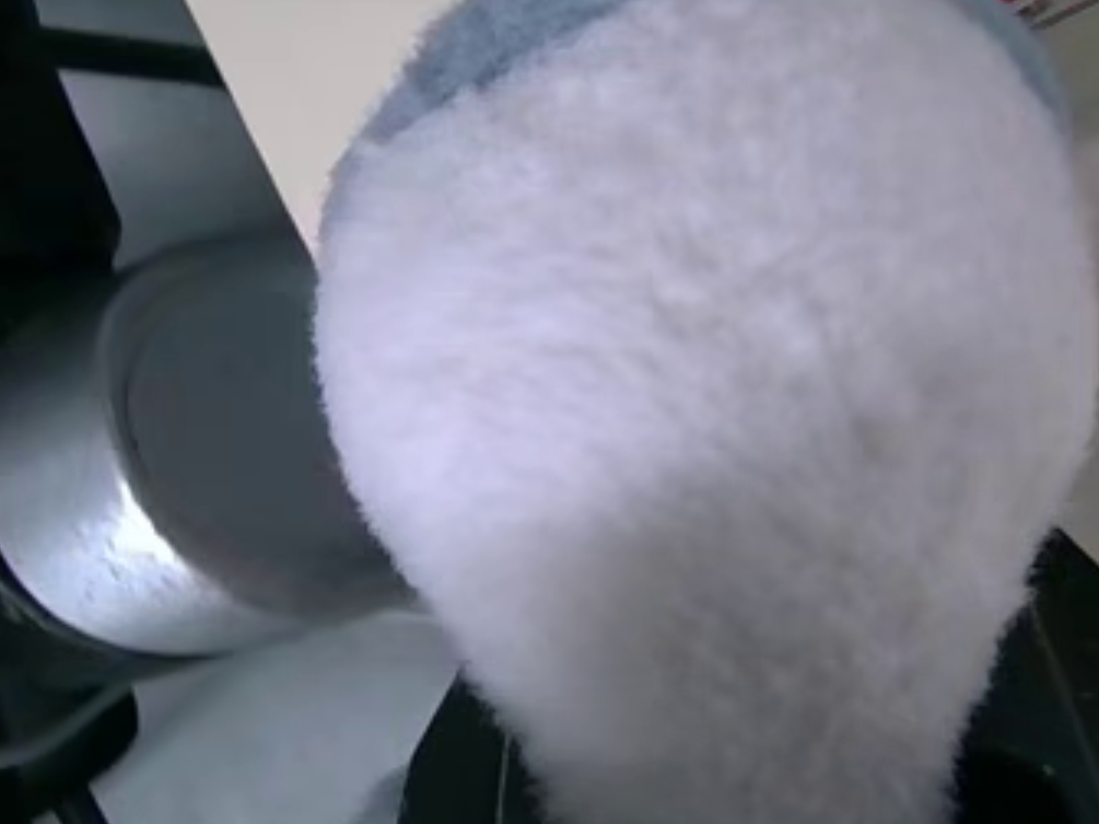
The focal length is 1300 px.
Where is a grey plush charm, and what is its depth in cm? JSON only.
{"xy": [703, 500], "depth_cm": 5.5}
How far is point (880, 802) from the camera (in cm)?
6.1
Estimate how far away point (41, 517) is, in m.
0.228
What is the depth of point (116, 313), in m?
0.231
